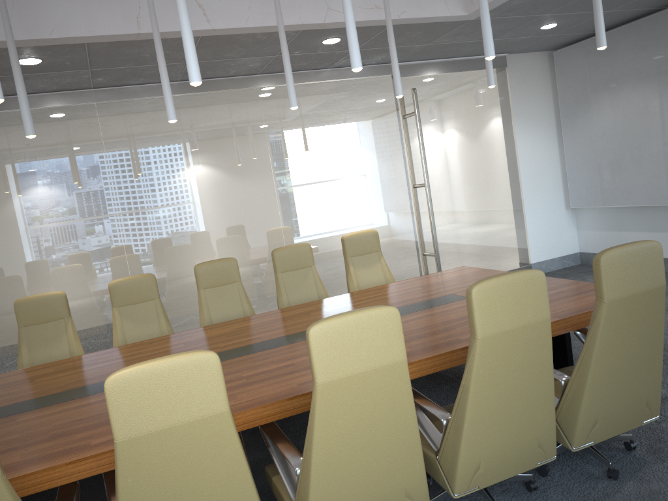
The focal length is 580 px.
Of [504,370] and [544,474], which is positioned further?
[544,474]

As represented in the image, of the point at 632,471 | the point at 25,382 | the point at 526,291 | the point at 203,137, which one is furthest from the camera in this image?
the point at 203,137

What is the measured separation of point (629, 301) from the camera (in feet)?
9.96

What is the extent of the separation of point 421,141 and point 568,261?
3.43 m

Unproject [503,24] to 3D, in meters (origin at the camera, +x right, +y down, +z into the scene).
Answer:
(2.01, -2.69, 6.88)

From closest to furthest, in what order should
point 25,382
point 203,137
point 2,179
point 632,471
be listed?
point 632,471, point 25,382, point 2,179, point 203,137

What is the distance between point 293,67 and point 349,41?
4.04m

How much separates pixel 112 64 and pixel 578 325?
498cm

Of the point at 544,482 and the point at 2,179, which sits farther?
the point at 2,179

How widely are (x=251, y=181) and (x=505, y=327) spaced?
17.5ft

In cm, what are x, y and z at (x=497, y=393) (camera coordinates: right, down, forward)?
(81, 71, 285)

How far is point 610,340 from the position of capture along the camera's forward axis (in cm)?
307

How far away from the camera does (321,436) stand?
98.8 inches

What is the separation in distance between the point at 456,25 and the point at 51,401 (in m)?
5.54

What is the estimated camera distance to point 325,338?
242 centimetres

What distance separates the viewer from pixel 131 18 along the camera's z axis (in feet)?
16.2

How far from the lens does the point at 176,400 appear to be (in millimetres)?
2213

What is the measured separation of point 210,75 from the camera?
713 centimetres

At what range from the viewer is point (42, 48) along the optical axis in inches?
197

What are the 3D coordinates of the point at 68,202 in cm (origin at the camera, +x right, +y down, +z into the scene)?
(-312, -56, 681)

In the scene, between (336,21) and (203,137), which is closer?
(336,21)

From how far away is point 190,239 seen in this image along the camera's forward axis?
733 cm

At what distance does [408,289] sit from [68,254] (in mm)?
4111
